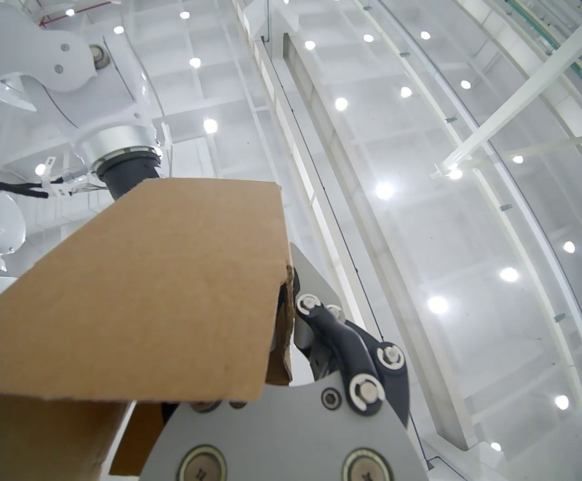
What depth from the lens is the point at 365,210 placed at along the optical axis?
6023 millimetres

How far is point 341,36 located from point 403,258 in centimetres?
808.9

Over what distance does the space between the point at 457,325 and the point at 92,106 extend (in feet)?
23.395

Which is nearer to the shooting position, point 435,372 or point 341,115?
point 435,372

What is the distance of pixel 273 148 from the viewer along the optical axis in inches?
314.59

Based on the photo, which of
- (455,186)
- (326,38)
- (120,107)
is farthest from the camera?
(326,38)

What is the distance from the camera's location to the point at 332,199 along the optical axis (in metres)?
6.665

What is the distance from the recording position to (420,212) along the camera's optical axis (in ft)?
20.153

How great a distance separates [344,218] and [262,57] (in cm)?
583.1

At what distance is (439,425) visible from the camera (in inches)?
202.73

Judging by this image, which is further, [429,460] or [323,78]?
[323,78]

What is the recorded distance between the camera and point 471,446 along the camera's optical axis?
4.496m

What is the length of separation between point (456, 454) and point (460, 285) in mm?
4010

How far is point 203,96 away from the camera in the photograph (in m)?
7.738

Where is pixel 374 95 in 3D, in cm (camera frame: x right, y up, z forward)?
(312.8, 517.7, 723.0)

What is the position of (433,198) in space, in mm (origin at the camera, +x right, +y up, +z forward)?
(4409, 1398, 6238)

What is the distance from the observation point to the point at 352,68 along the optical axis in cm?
727.5

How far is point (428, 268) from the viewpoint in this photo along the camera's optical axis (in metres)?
5.679

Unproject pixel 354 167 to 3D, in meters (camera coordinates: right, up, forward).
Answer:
(2.033, 2.239, 6.123)

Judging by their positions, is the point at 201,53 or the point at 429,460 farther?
the point at 201,53

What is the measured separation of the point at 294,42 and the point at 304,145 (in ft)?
11.846

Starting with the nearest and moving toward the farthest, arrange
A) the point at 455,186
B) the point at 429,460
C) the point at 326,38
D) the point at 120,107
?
the point at 120,107 → the point at 429,460 → the point at 455,186 → the point at 326,38

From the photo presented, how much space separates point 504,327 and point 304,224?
6077mm
